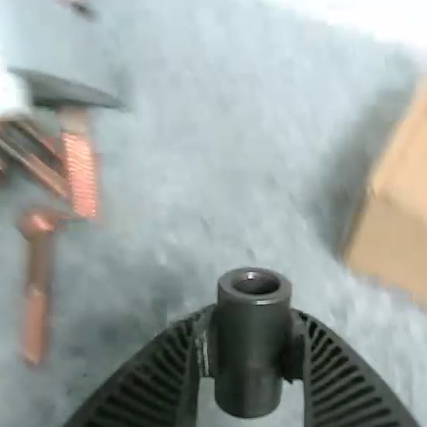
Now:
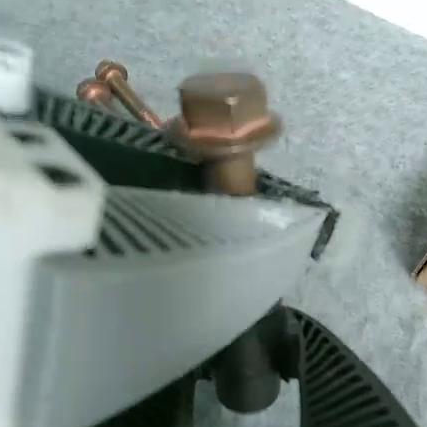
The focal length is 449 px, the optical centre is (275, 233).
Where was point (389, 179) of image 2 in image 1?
[306, 162]
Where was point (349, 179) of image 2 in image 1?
[265, 168]
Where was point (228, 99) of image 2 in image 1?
moved
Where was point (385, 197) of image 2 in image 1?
[304, 182]
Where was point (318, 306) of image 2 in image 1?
hidden
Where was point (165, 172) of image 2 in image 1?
moved
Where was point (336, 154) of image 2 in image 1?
[249, 144]
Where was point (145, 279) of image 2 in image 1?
moved
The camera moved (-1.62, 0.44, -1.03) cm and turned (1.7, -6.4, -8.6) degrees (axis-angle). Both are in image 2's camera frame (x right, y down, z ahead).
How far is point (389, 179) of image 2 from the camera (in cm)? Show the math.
In image 1: (306, 162)
Lens distortion: small
Without the rotation = (306, 162) rotated by (-1.7, 6.4, 8.6) degrees = (366, 184)
Disparity in x = 366 - 389 = -23 px
Pixels from centre = 366 - 275 = 91 px
Depth = (focal length * move right - pixels from centre * move ahead) / disparity = (449 * (-1.62) - 91 * (-1.03)) / (-23) = (-727.38 - (-93.73)) / (-23) = -633.65 / (-23) = 27.6 cm
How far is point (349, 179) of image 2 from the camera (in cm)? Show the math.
In image 1: (265, 168)
Lens distortion: small
Without the rotation = (265, 168) rotated by (-1.7, 6.4, 8.6) degrees = (324, 184)
Disparity in x = 324 - 349 = -25 px
Pixels from centre = 324 - 275 = 49 px
Depth = (focal length * move right - pixels from centre * move ahead) / disparity = (449 * (-1.62) - 49 * (-1.03)) / (-25) = (-727.38 - (-50.47)) / (-25) = -676.91 / (-25) = 27.1 cm
